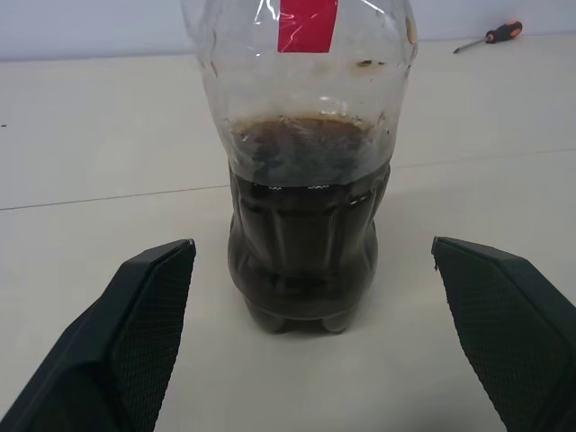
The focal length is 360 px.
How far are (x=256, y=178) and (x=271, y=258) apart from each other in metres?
0.033

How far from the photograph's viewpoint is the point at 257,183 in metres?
0.116

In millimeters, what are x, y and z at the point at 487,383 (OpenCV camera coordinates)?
(44, 37, 78)

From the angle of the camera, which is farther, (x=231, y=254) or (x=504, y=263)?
(x=231, y=254)

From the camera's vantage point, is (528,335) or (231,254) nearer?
(528,335)

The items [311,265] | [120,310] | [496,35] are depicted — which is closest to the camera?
[120,310]

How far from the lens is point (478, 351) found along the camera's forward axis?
0.263 ft

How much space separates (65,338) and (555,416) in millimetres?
85

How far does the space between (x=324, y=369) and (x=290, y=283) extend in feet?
0.145

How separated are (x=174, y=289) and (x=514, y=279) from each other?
73 millimetres

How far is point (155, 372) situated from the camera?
0.071 metres

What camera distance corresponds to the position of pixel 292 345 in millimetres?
160

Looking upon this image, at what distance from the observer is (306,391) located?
144mm

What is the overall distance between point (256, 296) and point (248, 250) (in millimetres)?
20

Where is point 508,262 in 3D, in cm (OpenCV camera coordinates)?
(4.6, 0.9, 7.4)

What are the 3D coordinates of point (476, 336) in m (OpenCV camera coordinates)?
(0.043, 0.027, 0.081)

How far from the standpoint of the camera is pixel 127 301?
64 millimetres

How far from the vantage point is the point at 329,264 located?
135 millimetres

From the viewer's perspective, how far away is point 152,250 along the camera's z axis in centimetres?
9.1

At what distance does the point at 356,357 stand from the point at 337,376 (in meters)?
0.012

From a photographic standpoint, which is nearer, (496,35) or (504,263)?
(504,263)

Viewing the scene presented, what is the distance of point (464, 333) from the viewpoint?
86 millimetres

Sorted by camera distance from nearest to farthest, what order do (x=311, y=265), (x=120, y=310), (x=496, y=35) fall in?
(x=120, y=310), (x=311, y=265), (x=496, y=35)
